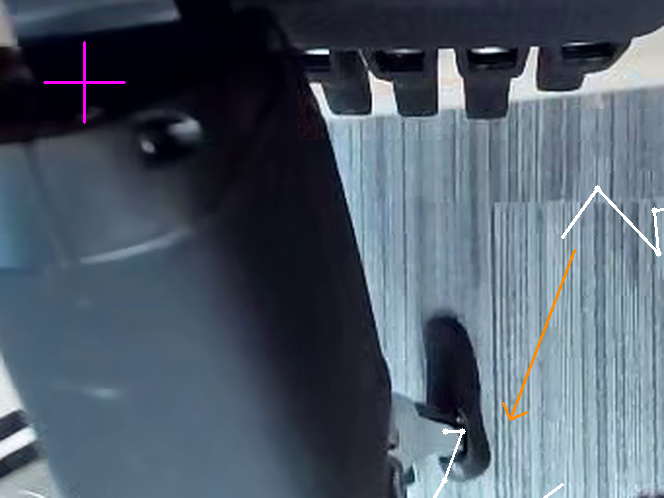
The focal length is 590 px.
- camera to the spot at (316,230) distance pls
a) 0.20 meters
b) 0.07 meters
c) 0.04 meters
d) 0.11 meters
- b
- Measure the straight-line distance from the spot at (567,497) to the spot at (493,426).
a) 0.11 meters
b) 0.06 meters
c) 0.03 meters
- a
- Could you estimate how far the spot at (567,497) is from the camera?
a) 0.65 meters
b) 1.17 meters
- a
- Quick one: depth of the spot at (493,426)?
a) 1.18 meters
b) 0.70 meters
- b
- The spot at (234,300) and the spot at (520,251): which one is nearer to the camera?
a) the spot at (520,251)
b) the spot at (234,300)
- b
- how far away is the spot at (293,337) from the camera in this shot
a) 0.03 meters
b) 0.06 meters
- b
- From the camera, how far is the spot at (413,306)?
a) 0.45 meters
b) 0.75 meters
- b
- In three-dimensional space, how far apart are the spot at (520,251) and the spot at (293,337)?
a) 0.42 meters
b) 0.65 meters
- b
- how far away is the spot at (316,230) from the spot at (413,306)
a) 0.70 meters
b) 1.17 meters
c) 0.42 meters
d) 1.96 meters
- a
